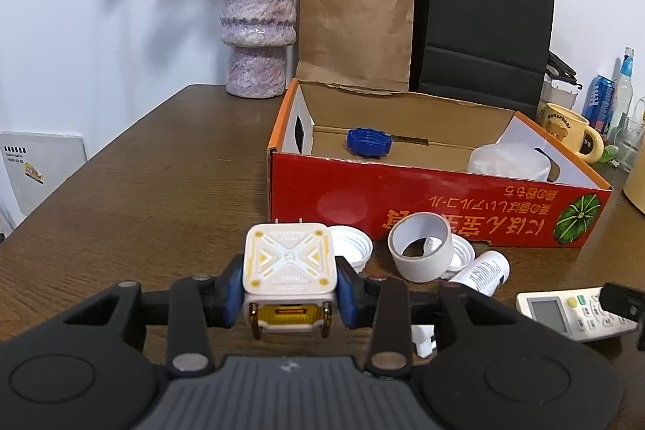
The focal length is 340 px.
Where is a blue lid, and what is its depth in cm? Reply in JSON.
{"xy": [365, 141], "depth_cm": 38.1}
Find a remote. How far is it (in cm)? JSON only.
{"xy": [549, 308], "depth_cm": 18.4}
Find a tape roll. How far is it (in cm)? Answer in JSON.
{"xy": [420, 225], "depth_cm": 23.3}
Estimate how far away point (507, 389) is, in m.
0.043
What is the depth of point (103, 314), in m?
0.079
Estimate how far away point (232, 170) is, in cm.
34.8
